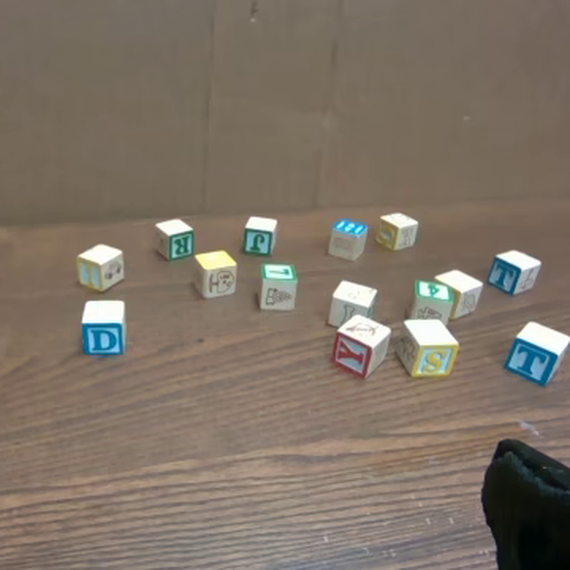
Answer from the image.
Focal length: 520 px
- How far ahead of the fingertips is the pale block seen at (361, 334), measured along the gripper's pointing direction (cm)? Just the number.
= 24.8
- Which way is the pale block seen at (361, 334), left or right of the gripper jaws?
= right
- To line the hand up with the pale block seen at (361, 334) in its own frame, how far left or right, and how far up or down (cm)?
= right 10.9, down 12.3
